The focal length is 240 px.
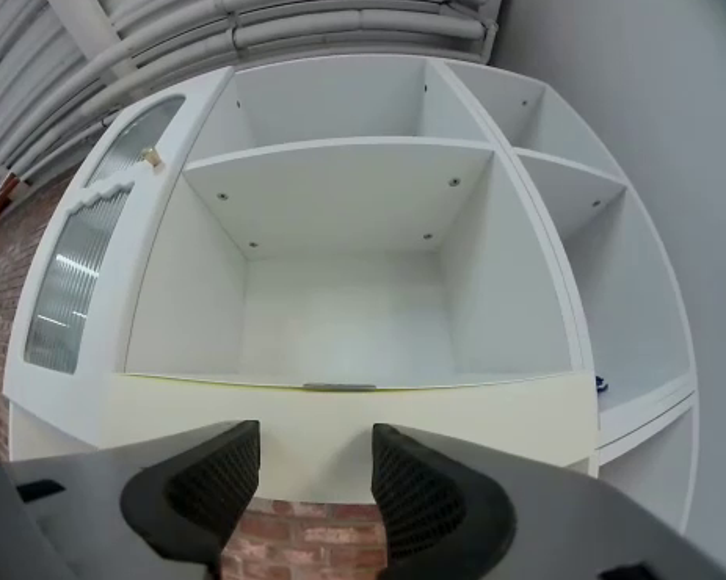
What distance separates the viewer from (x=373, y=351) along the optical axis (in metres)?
0.400

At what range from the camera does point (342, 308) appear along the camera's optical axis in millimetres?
423

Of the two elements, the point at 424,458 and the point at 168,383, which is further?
the point at 168,383

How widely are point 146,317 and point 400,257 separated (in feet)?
1.373

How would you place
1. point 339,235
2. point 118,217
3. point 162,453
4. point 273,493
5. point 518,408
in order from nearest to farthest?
point 162,453 < point 273,493 < point 518,408 < point 118,217 < point 339,235

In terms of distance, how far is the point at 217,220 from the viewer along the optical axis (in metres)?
0.313

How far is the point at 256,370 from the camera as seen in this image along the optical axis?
369 mm

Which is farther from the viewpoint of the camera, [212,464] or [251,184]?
[251,184]

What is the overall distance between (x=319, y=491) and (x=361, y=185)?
31.7 centimetres

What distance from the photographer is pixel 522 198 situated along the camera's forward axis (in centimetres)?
23.4

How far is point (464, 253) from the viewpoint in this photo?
0.361 m

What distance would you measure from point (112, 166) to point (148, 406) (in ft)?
1.506

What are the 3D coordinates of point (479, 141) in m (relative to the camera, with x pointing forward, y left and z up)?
(0.265, -0.148, 0.181)

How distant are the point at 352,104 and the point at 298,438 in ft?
1.917

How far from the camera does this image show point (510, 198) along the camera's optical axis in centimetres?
24.9

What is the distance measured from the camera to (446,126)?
36.9 cm

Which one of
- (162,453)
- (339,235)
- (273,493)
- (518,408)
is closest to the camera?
(162,453)

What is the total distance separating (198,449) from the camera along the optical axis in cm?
5.0

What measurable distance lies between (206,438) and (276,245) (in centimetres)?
38.6

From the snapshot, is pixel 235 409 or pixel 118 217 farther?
pixel 118 217

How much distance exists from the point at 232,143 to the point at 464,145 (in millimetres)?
384

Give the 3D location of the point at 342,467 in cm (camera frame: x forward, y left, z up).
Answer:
(9.4, 0.6, -8.3)

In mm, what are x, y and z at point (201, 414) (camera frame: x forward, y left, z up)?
(90, 78, -62)
